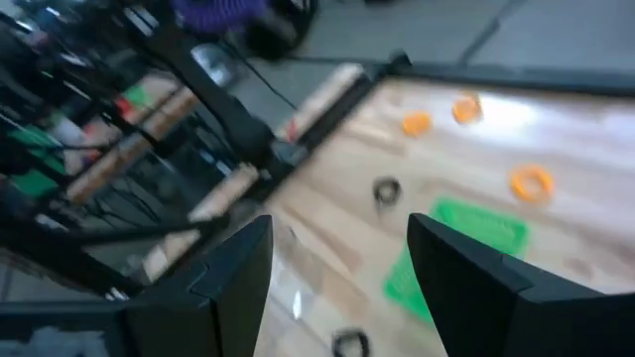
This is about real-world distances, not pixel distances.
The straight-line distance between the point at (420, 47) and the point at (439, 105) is 2.056 m.
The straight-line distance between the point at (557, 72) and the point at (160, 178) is 2.658 m.
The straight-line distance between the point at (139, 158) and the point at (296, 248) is 1.145 m.
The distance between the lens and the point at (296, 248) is 0.567 m.
